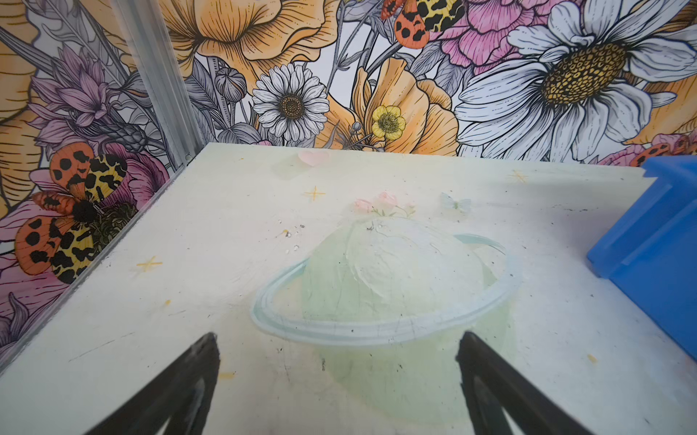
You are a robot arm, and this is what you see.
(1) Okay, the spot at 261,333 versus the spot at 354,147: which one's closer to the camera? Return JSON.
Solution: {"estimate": "spot at 261,333"}
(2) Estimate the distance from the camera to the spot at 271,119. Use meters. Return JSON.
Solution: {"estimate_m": 0.433}
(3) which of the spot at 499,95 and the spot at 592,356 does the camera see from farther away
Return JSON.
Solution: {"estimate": "spot at 499,95"}
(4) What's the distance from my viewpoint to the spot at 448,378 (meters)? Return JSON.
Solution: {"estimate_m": 0.184}
